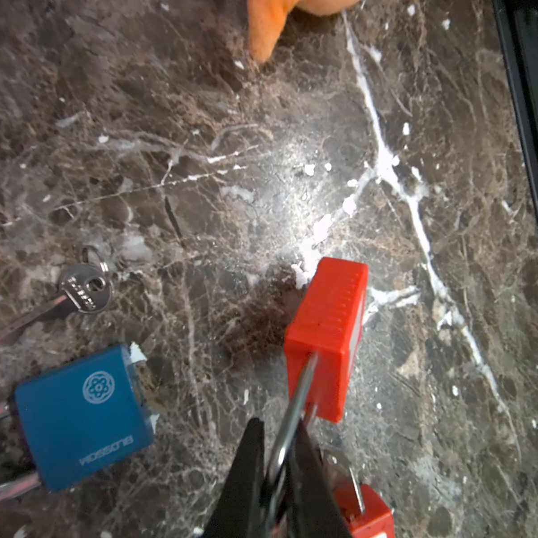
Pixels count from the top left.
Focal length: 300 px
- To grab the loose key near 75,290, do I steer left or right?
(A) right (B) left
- (B)
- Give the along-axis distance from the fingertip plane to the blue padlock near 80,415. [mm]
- 11 millimeters
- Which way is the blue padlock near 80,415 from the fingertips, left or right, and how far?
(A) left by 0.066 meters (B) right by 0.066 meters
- (A)
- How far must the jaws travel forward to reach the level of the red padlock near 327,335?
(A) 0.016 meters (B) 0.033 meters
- (A)
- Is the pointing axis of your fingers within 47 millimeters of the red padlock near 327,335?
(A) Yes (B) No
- (A)
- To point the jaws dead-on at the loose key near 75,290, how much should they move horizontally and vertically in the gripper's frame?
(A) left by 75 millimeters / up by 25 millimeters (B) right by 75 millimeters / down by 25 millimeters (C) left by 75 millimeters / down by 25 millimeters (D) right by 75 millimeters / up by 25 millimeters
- (A)
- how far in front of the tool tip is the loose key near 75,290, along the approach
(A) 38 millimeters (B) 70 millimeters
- (A)
